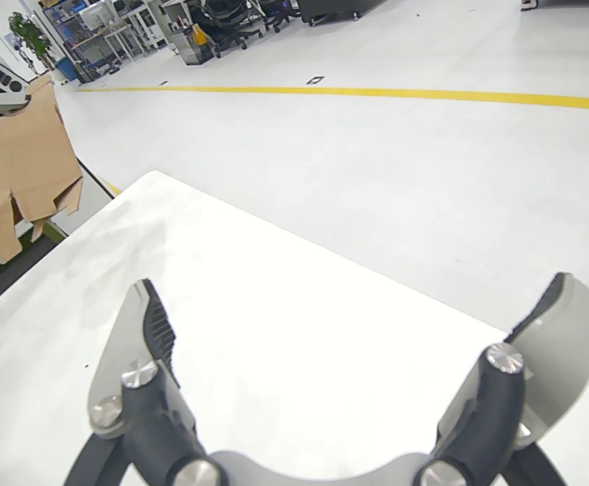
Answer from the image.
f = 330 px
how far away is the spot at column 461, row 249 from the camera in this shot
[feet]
~3.4 feet
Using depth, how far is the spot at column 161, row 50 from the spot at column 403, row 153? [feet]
~14.1 feet
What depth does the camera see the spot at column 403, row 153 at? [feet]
~5.1 feet
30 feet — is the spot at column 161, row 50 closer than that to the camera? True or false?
true
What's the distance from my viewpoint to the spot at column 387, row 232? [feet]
~4.1 feet
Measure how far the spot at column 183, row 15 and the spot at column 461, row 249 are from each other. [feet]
~12.2 feet
